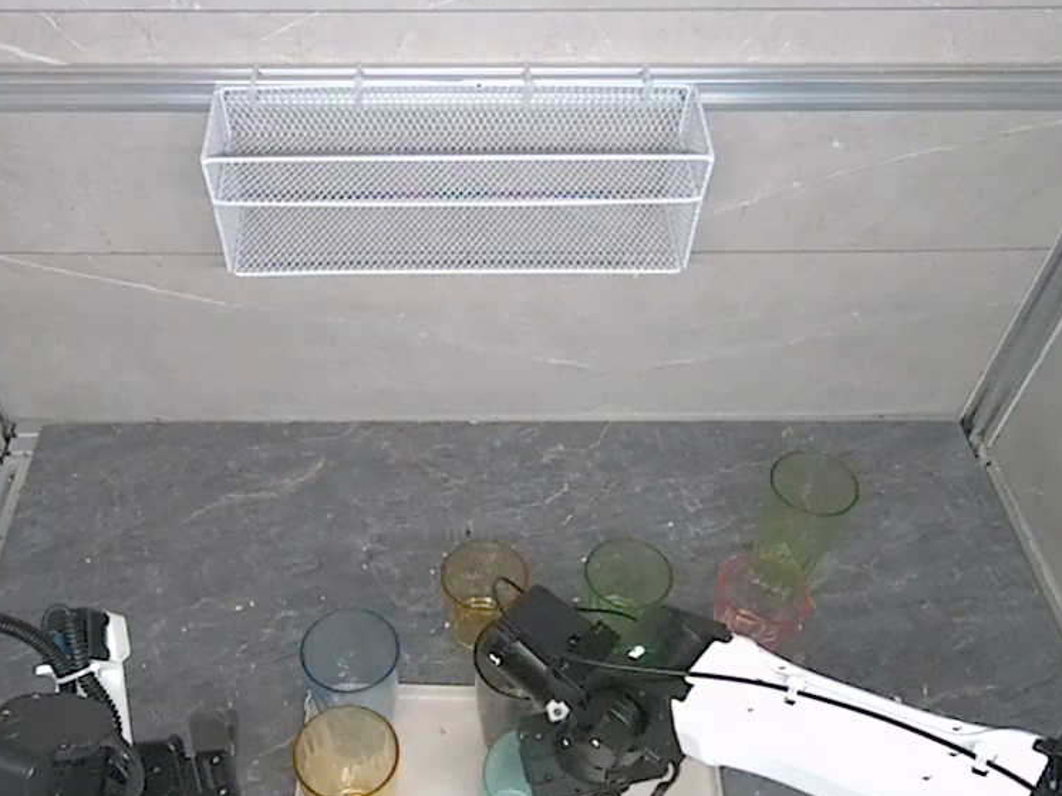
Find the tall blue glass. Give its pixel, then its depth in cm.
(351, 644), 87.4 cm
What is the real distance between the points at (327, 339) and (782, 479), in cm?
51.8
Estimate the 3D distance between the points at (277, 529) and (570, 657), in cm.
54.9
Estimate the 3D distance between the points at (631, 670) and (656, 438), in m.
0.666
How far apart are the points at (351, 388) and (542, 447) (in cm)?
23.7
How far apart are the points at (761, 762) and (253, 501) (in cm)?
73.2
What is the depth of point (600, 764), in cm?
69.8
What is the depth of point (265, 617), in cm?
106.4
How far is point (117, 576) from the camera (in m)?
1.097
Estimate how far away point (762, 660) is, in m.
0.580
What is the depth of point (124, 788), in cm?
59.0
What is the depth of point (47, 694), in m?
0.520
